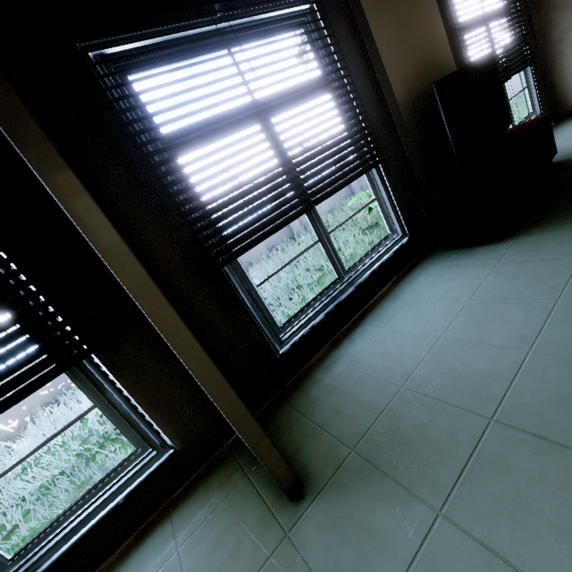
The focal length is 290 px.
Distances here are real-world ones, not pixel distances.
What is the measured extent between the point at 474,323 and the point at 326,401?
1142 millimetres

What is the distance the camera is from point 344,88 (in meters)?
2.71

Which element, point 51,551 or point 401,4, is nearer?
point 51,551

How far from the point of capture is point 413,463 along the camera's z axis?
1.37 metres

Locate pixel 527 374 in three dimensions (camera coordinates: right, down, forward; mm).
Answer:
(1239, 451, 1466)

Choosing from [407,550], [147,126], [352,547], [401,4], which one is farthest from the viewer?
[401,4]

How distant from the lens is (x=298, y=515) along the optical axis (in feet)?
4.69

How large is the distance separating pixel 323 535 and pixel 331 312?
164cm

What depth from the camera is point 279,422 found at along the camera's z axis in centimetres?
207

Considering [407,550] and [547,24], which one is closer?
[407,550]

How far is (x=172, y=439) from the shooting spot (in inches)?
77.2

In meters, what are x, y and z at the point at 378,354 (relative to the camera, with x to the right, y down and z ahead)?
(0.70, 0.52, 2.17)

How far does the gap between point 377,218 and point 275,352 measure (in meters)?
5.28

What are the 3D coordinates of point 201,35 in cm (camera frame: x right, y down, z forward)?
(-60, -177, 202)

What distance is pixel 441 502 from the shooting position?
1.18 meters

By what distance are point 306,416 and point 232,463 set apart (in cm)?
59

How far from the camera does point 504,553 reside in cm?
97

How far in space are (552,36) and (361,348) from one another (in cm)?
646

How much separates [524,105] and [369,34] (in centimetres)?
1209

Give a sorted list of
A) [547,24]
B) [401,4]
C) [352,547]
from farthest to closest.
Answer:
[547,24], [401,4], [352,547]

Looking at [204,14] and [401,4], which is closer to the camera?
[204,14]

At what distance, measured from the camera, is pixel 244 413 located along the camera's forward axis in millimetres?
1368

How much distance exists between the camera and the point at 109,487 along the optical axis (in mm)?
1787
